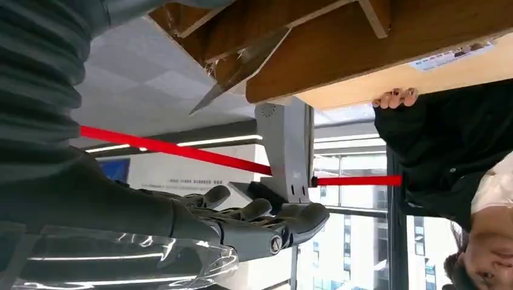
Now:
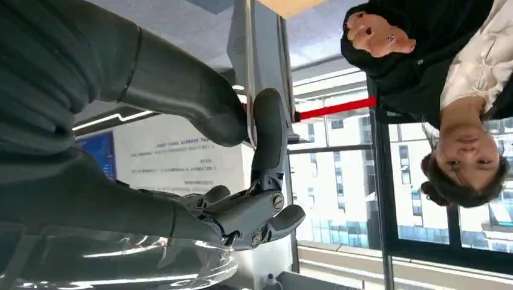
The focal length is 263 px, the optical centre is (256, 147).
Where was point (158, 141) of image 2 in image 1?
[171, 176]
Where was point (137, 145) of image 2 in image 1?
[150, 177]
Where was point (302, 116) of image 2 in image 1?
[320, 182]
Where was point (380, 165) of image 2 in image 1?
[395, 238]
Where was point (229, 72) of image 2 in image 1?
[252, 121]
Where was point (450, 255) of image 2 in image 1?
out of view
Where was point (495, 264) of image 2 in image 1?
out of view
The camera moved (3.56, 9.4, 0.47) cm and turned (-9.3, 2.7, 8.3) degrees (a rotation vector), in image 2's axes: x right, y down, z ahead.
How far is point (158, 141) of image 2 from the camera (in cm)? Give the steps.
Match in image 1: (171, 176)
Lens distortion: small
Corrected for the turn = (171, 176) rotated by (9.3, -2.7, -8.3) degrees = (160, 146)
Disparity in y = 146 - 141 = 5 px, too small to triangulate
Estimated depth ≈ 440.9 cm
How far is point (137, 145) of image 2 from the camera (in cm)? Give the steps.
Match in image 1: (150, 177)
Lens distortion: small
Corrected for the turn = (150, 177) rotated by (9.3, -2.7, -8.3) degrees = (139, 151)
Disparity in y = 151 - 145 = 6 px, too small to triangulate
Estimated depth ≈ 480.5 cm
